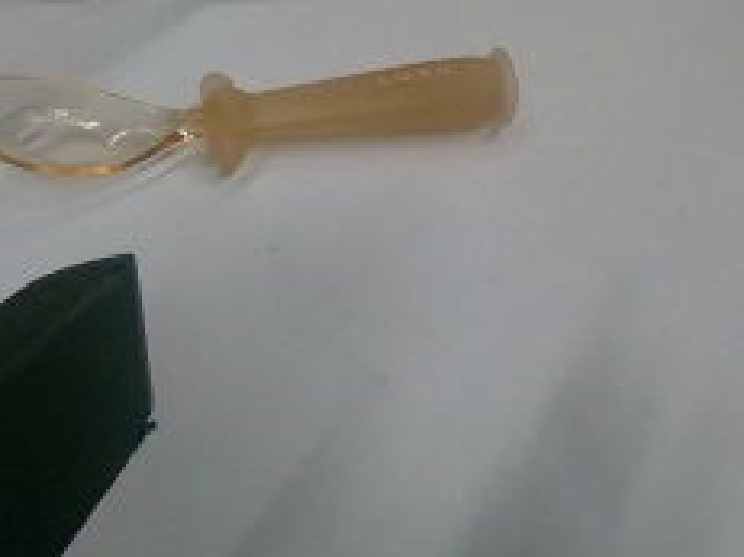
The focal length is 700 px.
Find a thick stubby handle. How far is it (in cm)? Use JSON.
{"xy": [442, 94], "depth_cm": 18.4}
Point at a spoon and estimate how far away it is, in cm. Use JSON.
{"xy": [59, 127], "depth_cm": 17.2}
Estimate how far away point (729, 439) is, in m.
0.15
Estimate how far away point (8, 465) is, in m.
0.06
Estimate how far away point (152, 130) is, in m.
0.17
